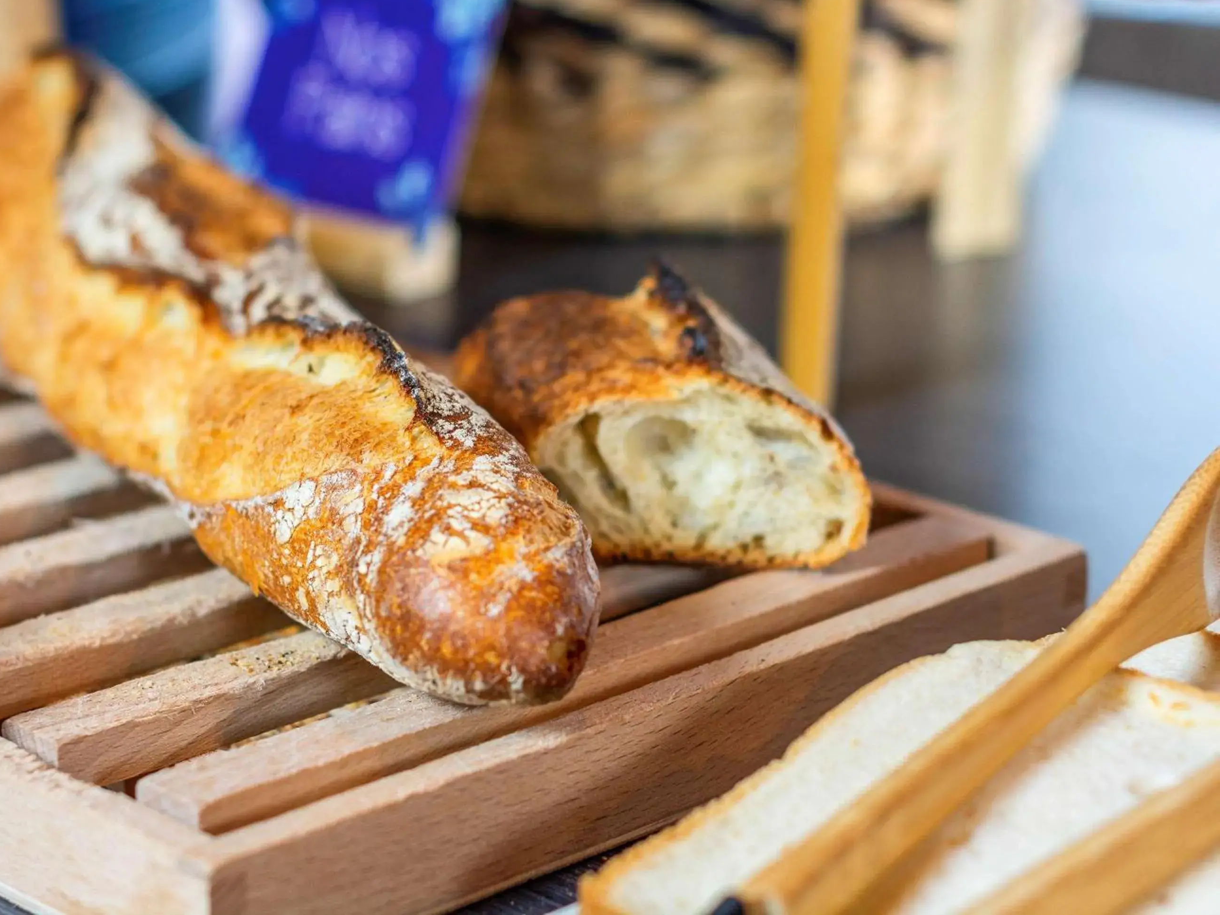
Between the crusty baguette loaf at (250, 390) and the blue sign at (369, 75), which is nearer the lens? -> The crusty baguette loaf is closer.
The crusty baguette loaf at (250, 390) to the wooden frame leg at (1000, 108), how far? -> About 18.9 inches.
